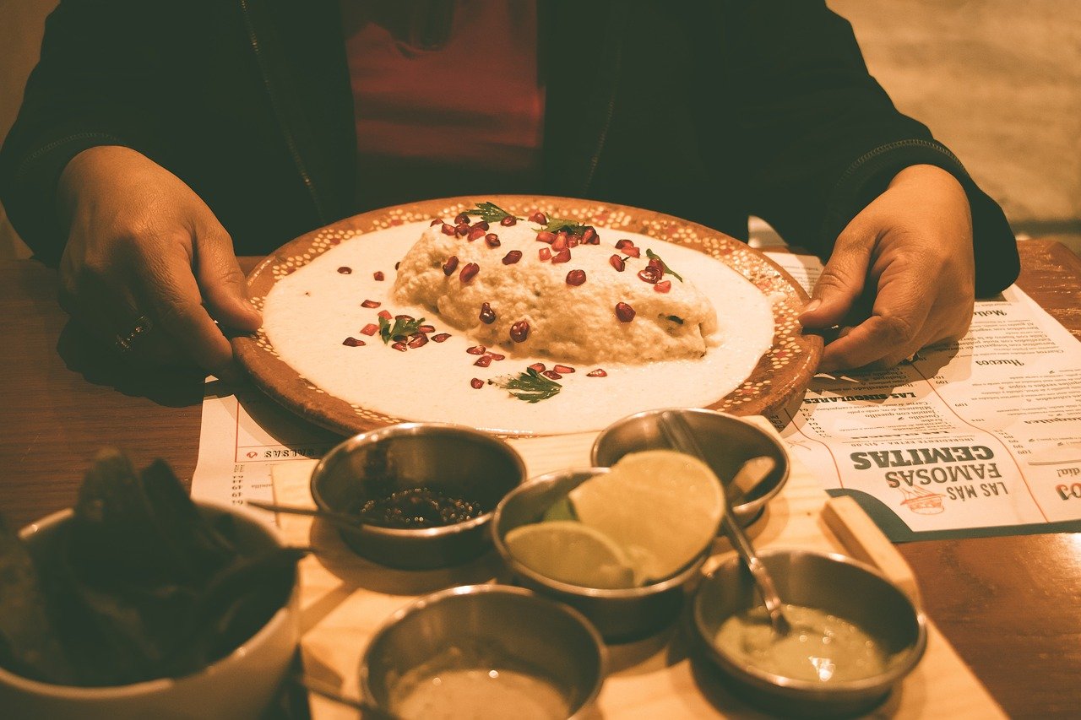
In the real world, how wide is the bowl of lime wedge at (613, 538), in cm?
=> about 7.3 centimeters
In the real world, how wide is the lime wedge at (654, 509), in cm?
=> about 5.1 centimeters
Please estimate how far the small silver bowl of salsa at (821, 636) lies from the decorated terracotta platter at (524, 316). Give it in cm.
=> about 30.8 centimeters
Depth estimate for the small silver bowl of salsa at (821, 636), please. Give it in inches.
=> about 14.6 inches
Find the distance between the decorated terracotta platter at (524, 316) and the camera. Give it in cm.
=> about 63.8 centimeters
